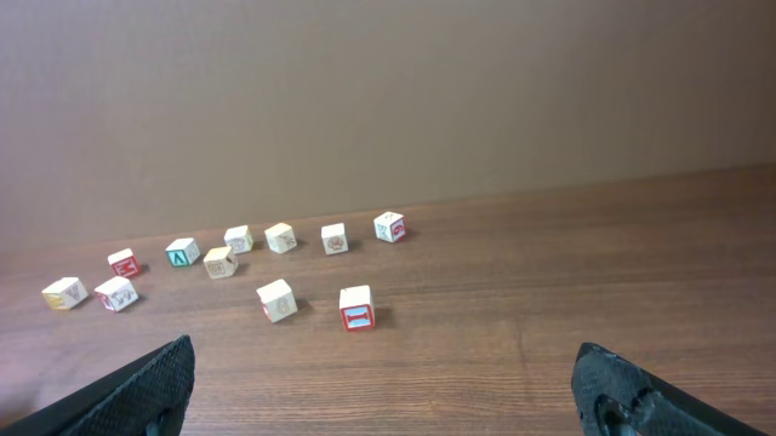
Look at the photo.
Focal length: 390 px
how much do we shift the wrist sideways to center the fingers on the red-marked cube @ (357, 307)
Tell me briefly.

27 millimetres left, approximately.

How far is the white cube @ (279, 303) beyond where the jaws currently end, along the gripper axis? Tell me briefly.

That'd be 264 millimetres.

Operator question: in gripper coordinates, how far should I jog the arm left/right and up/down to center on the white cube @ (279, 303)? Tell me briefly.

It's 111 millimetres left and 182 millimetres down.

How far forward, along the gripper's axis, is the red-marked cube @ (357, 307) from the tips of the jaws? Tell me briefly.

It's 233 millimetres.

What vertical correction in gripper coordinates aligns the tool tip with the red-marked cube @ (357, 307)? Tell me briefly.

It's 162 millimetres down in the gripper's frame.

